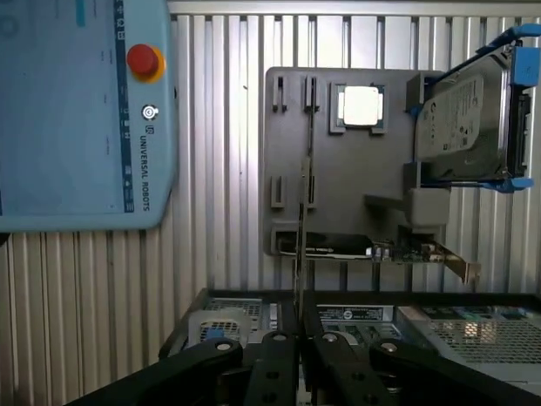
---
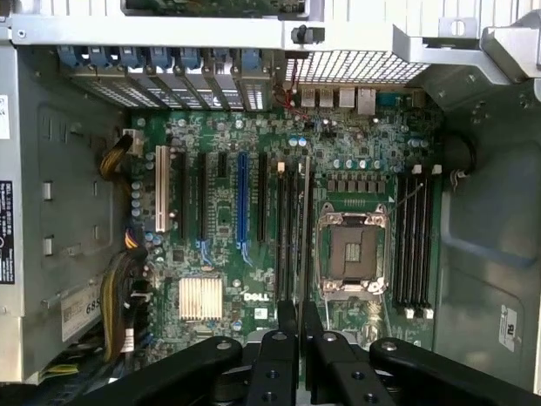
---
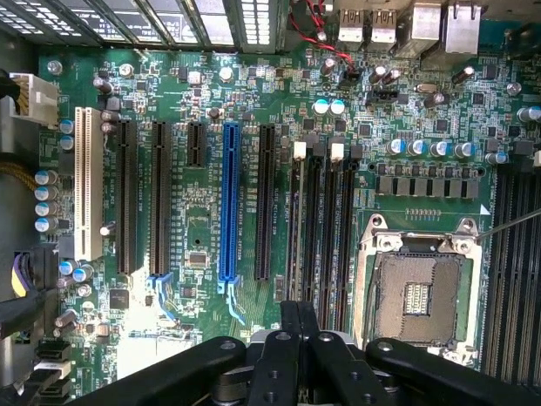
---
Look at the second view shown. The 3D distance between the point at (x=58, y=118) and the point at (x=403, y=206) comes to 32 cm.
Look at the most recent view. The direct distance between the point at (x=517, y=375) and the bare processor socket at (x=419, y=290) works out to 8 cm.
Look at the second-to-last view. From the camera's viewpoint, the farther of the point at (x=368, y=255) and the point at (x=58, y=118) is the point at (x=368, y=255).
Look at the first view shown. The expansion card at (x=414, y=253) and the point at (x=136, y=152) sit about 31 cm from each other.
